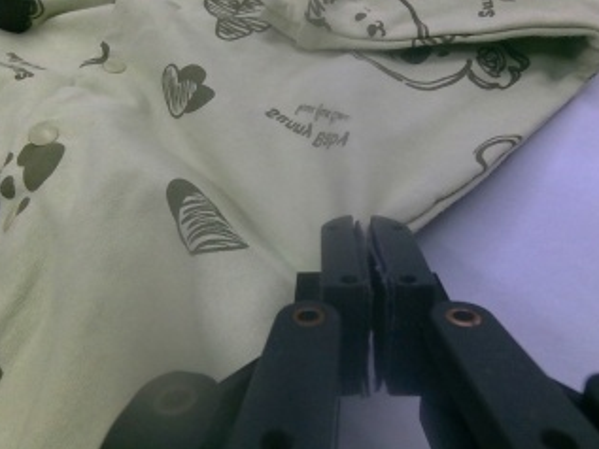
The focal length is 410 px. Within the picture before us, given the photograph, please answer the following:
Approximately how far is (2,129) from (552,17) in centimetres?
21.6

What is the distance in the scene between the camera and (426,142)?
5.66 inches

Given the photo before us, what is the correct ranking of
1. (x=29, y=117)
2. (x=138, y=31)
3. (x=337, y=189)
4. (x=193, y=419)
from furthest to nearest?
(x=138, y=31) → (x=29, y=117) → (x=337, y=189) → (x=193, y=419)

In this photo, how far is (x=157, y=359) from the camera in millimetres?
94

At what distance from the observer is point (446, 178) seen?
0.127 m

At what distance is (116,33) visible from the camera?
197 mm

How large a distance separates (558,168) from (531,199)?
0.018 m

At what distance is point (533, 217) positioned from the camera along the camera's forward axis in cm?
13.6

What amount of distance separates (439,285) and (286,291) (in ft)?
0.125

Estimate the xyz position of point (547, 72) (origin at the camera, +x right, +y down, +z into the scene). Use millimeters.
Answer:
(102, -63, 162)

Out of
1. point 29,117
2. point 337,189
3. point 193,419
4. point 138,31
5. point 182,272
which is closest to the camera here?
point 193,419

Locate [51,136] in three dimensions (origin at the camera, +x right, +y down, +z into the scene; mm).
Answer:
(-82, -29, 141)

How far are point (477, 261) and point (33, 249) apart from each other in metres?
0.130

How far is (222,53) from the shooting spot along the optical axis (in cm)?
18.3

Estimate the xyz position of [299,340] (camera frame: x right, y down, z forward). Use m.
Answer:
(0.000, 0.018, 0.062)

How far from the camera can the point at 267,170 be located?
0.139m

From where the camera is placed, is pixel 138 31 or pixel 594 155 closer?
pixel 594 155

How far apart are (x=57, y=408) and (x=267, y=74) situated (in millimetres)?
139

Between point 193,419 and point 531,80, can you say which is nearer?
point 193,419

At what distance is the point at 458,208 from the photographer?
134mm

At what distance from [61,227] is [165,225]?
0.086ft

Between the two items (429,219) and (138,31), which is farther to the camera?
(138,31)

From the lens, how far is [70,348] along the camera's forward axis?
94 mm
